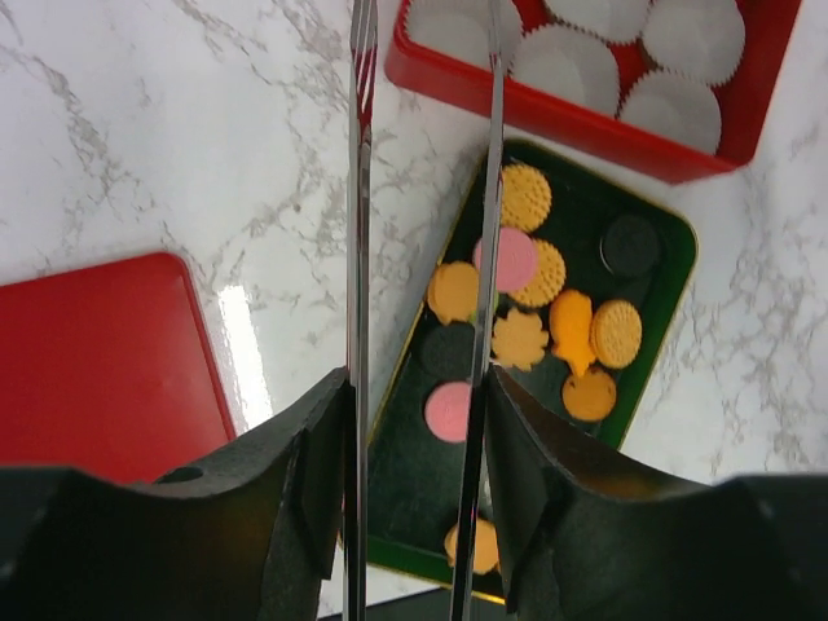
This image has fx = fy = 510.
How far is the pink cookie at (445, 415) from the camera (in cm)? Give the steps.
Physical size: about 4.1 cm
Opposite edges: (443, 440), (449, 384)
Size in the image = sqrt((449 - 443)^2 + (440 - 384)^2) = 56 px
Depth = focal length * physical size / size in the image = 510 * 4.1 / 56 = 37.3 cm
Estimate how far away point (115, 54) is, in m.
0.315
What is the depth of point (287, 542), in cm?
7.5
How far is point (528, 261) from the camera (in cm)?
35.0
